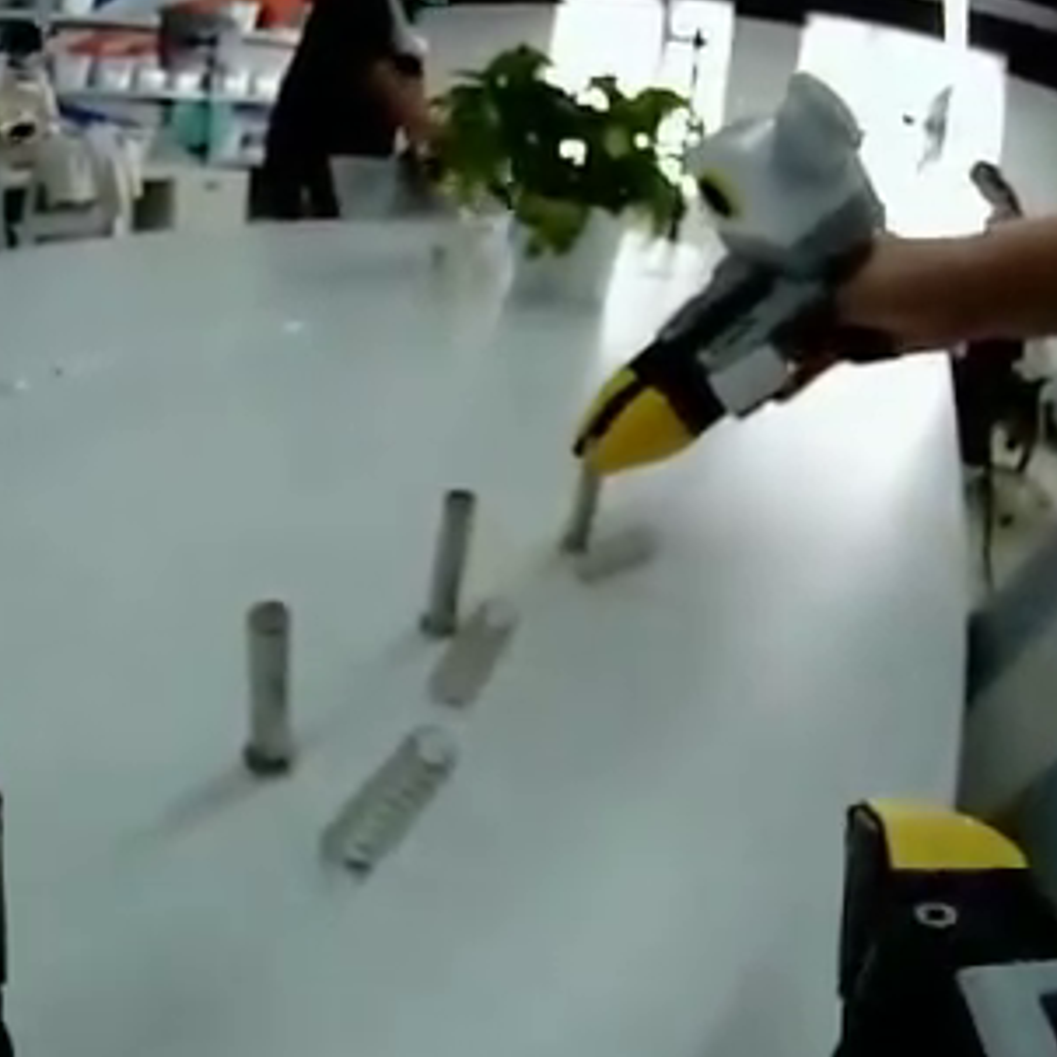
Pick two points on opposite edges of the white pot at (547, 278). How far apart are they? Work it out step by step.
Physical size ≈ 12.6 cm
Edges: (516, 260), (614, 260)
Size in pixels = 614 - 516 = 98 px
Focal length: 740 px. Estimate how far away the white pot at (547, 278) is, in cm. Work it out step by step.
Depth = focal length × physical size / size in pixels = 740 × 12.6 / 98 = 95.1 cm
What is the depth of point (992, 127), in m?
3.386
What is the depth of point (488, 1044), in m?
0.134
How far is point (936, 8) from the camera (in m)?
3.347
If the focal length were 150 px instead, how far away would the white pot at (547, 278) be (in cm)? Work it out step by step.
Depth = focal length × physical size / size in pixels = 150 × 12.6 / 98 = 19.3 cm
